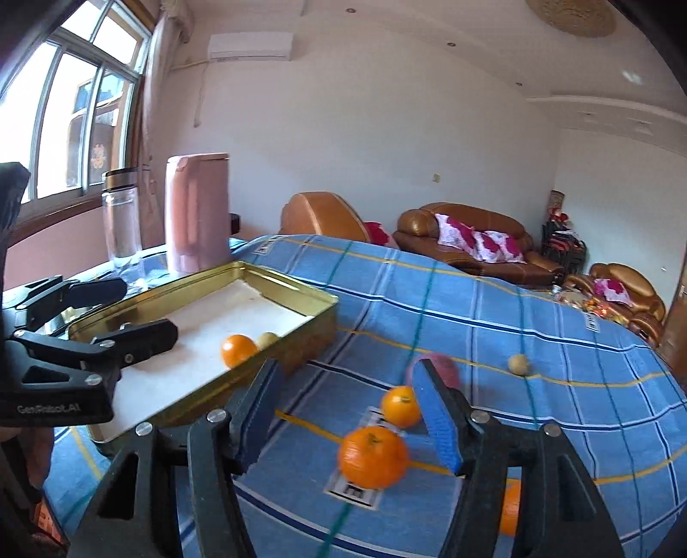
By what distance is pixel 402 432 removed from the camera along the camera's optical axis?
198 mm

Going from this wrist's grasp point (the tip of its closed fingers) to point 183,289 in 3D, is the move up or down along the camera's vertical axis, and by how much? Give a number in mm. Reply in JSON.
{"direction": "up", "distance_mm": 44}

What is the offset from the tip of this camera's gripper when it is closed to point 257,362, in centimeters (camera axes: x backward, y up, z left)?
(-6.9, -1.7, 7.2)

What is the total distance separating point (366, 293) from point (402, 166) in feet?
8.381

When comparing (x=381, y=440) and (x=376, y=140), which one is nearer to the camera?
(x=381, y=440)

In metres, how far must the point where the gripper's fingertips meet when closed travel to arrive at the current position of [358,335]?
0.203

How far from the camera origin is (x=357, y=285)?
41.4cm

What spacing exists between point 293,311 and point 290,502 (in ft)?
0.832

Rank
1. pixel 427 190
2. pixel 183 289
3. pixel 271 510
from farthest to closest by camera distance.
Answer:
1. pixel 427 190
2. pixel 183 289
3. pixel 271 510

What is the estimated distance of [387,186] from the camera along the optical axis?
255.4 cm

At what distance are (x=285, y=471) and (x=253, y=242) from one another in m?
0.474

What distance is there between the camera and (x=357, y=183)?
2467mm

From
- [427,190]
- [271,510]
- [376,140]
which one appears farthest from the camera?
[427,190]

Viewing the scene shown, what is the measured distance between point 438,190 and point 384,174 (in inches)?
27.39

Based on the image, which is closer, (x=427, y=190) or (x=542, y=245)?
(x=427, y=190)

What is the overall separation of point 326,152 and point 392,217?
987 millimetres

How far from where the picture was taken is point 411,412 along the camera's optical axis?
0.187 metres

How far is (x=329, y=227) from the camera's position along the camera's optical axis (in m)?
1.303

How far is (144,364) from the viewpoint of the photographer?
21.2 cm

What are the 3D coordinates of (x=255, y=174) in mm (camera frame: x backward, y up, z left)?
(-2167, 1130, 842)

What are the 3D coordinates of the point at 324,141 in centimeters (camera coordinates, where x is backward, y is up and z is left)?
(-219.7, 146.4, 20.8)

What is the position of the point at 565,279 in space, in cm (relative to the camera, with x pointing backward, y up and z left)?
(-250.4, 20.3, -279.5)

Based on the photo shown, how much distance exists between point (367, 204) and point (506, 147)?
2207 millimetres

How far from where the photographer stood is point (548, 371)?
0.873 feet

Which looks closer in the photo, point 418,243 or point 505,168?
point 418,243

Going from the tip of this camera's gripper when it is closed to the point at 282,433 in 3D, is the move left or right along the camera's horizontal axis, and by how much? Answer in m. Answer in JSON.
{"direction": "left", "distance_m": 0.052}

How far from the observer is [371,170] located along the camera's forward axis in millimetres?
2441
